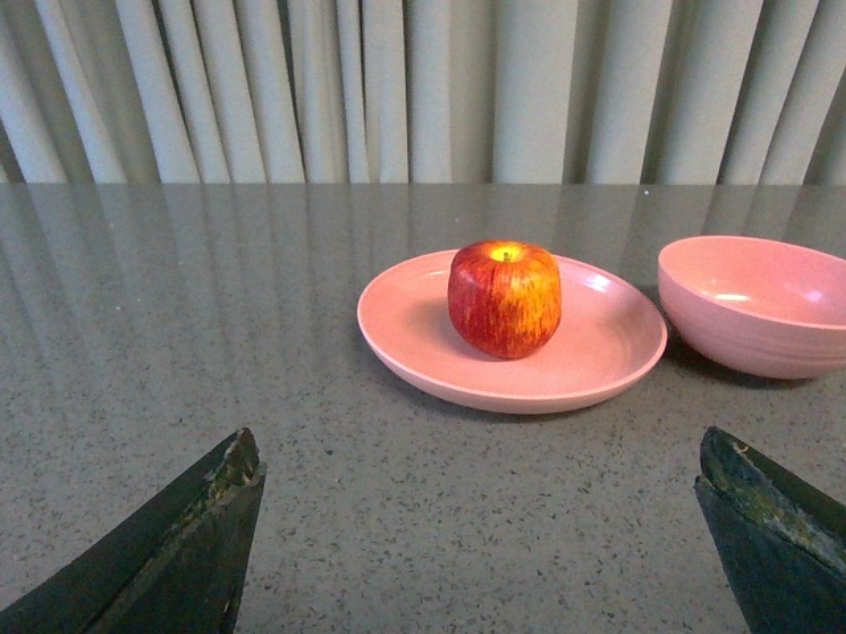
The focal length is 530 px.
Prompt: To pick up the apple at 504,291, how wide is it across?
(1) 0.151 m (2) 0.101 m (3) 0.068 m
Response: 3

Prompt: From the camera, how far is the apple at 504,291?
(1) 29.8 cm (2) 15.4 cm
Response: 1

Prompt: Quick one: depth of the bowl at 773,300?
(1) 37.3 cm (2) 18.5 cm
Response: 1

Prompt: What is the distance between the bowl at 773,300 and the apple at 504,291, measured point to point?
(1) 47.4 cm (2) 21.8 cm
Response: 2

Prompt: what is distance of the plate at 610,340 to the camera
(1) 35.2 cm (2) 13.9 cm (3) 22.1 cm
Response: 1

